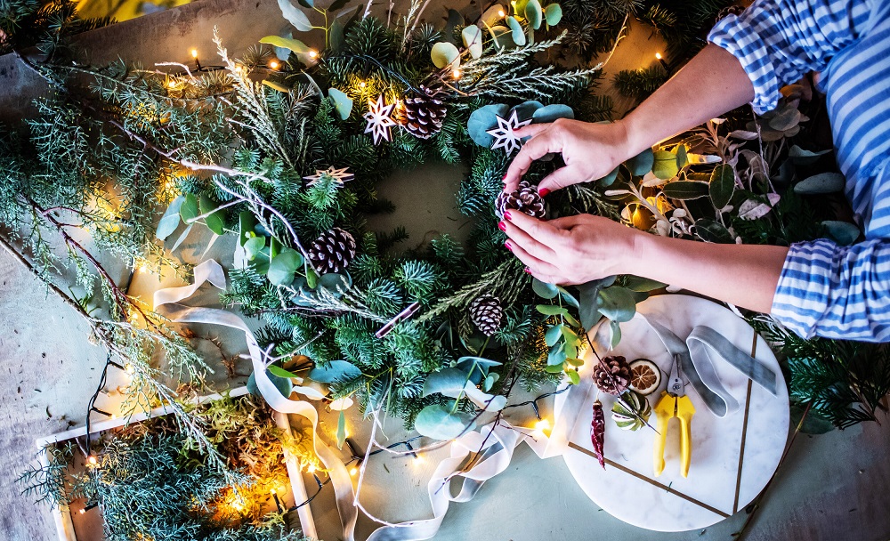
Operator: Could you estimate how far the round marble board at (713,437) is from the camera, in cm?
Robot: 85.7 centimeters
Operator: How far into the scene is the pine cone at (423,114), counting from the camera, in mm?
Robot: 743 millimeters
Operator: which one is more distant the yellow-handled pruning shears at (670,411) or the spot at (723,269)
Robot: the yellow-handled pruning shears at (670,411)
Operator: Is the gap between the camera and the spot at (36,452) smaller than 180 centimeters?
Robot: yep
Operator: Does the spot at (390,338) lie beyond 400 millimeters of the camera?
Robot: yep
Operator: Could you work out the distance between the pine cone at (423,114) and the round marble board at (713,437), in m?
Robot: 0.568 meters
